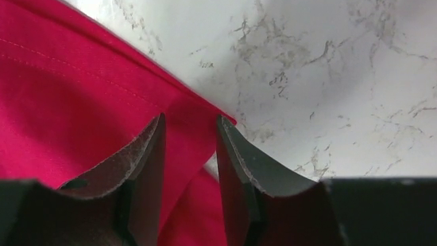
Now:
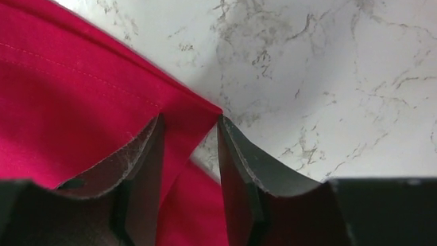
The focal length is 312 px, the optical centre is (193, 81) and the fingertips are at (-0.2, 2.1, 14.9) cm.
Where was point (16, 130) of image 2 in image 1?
[43, 132]
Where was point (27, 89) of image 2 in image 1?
[56, 94]
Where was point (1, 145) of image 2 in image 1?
[30, 145]
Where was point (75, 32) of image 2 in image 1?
[100, 42]
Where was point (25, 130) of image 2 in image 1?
[51, 131]
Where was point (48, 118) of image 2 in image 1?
[73, 121]
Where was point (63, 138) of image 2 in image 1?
[85, 140]
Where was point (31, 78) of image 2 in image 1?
[60, 84]
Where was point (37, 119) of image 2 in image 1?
[63, 121]
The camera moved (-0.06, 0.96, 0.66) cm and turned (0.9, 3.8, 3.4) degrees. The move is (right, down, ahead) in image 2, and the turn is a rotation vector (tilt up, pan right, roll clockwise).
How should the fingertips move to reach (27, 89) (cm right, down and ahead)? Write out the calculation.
In image 1: (56, 94)
Lens distortion: small
Without the rotation = (56, 94) rotated by (-0.9, -3.8, -3.4) degrees = (32, 108)
Disparity in y = 108 − 89 = 19 px
Pixels from centre = 108 − 81 = 27 px
Depth = (focal length × move down − pixels from centre × move ahead) ÷ disparity = (312 × 0.96 − 27 × 0.66) ÷ 19 = (299.52 − 17.82) ÷ 19 = 281.7 ÷ 19 = 14.8 cm
Right of the camera = (x − centre x) × depth ÷ focal length = (27 − 193) × 14.8 ÷ 312 = -7.9 cm
Down from the camera = (y − centre y) × depth ÷ focal length = (89 − 81) × 14.8 ÷ 312 = 0.4 cm
Offset = (right, down, depth) − fingertips = (-7.9, 0.4, 14.8) − (-0.2, 2.1, 14.9) = (-7.7, -1.7, -0.1) cm
Between the fingers? no
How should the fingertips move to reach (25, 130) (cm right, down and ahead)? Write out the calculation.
In image 1: (51, 131)
Lens distortion: small
Without the rotation = (51, 131) rotated by (-0.9, -3.8, -3.4) degrees = (28, 147)
Disparity in y = 147 − 130 = 17 px
Pixels from centre = 147 − 81 = 66 px
Depth = (focal length × move down − pixels from centre × move ahead) ÷ disparity = (312 × 0.96 − 66 × 0.66) ÷ 17 = (299.52 − 43.56) ÷ 17 = 255.96 ÷ 17 = 15.1 cm
Right of the camera ≈ -8.3 cm
Down from the camera ≈ 2.4 cm
Offset = (right, down, depth) − fingertips = (-8.3, 2.4, 15.1) − (-0.2, 2.1, 14.9) = (-8.1, 0.3, 0.2) cm
Between the fingers? no
